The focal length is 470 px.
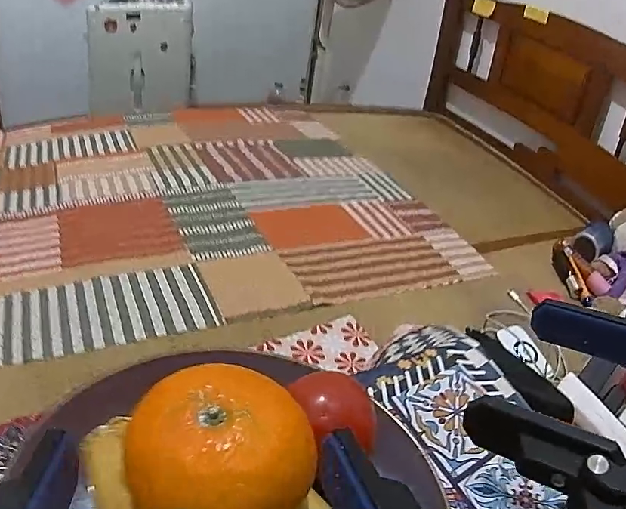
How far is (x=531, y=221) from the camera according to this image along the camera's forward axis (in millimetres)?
1029

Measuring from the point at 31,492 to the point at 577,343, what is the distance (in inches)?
7.83

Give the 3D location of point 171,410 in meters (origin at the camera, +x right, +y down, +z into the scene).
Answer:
(-0.041, 0.046, 0.127)

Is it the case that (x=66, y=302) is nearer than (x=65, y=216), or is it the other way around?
(x=66, y=302)

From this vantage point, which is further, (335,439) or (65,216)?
(65,216)

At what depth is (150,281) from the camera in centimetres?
58.7

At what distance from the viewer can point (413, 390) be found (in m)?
0.272

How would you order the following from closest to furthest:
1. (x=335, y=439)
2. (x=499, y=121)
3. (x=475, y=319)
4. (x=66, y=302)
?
(x=335, y=439)
(x=66, y=302)
(x=475, y=319)
(x=499, y=121)

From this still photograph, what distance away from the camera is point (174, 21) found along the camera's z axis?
140.3cm

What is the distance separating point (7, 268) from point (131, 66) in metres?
1.127

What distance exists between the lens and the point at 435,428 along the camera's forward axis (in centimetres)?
25.1

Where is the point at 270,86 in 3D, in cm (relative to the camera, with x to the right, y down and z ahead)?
(-17.0, -81.0, 213.6)

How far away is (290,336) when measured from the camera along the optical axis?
0.556 m

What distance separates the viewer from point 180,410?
0.126 meters

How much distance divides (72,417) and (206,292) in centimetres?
40.9

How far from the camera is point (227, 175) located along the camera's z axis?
88.2 centimetres

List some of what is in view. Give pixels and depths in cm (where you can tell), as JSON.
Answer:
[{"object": "orange", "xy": [218, 454], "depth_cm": 11.8}, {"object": "red tomato", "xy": [340, 409], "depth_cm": 18.1}, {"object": "wooden headboard", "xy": [578, 81]}, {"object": "patchwork mat", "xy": [109, 254], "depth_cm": 62.1}]

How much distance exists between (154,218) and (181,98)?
1.026m
